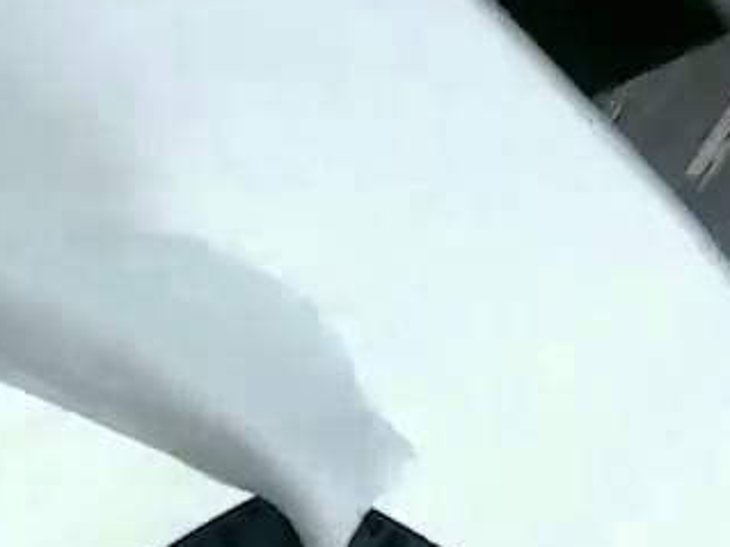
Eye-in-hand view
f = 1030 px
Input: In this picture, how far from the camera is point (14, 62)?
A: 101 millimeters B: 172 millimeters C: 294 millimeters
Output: C: 294 millimeters
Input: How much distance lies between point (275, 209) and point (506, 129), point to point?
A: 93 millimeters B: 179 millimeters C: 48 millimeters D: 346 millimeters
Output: A: 93 millimeters
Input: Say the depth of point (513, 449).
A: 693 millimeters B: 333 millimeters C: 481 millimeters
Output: B: 333 millimeters
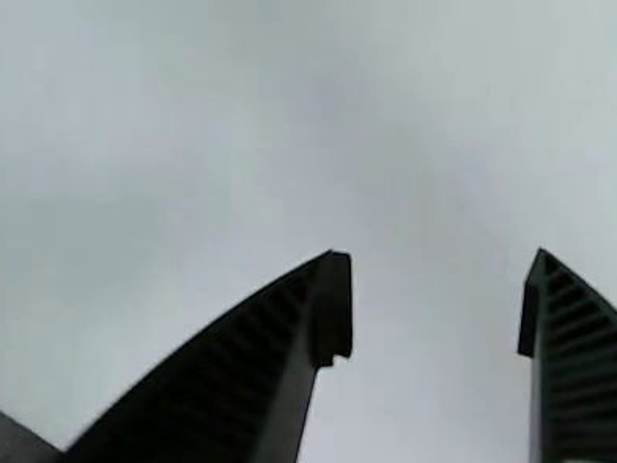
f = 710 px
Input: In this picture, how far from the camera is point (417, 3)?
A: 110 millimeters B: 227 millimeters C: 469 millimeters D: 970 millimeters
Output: B: 227 millimeters
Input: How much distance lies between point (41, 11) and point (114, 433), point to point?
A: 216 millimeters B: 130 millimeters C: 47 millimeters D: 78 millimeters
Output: A: 216 millimeters
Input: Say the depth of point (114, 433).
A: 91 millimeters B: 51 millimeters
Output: A: 91 millimeters
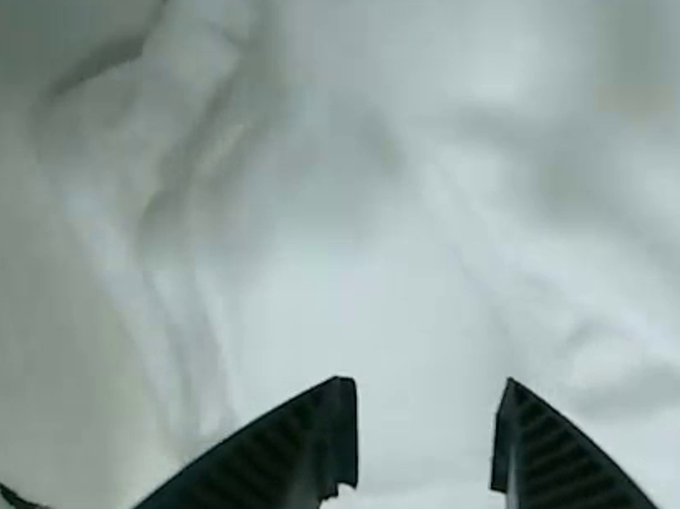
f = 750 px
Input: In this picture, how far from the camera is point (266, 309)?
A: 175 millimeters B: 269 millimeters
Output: A: 175 millimeters
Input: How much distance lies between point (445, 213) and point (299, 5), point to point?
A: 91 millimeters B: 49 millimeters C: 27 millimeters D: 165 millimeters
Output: B: 49 millimeters
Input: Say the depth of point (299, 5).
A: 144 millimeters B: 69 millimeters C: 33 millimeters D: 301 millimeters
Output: A: 144 millimeters
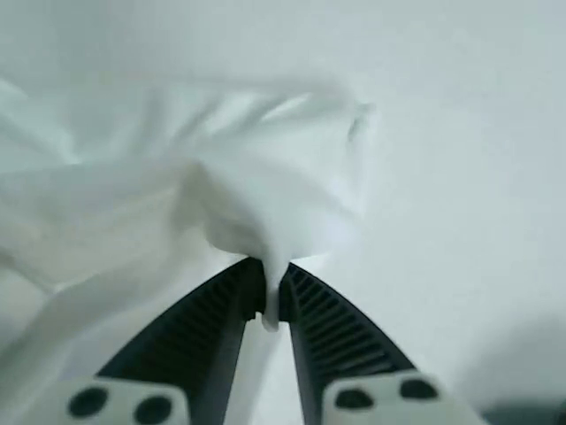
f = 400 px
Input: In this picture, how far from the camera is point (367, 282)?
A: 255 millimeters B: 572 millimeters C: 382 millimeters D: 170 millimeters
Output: D: 170 millimeters
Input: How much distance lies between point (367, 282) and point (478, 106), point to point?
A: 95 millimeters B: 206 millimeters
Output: A: 95 millimeters
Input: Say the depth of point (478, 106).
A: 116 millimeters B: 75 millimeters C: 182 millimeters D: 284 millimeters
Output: C: 182 millimeters
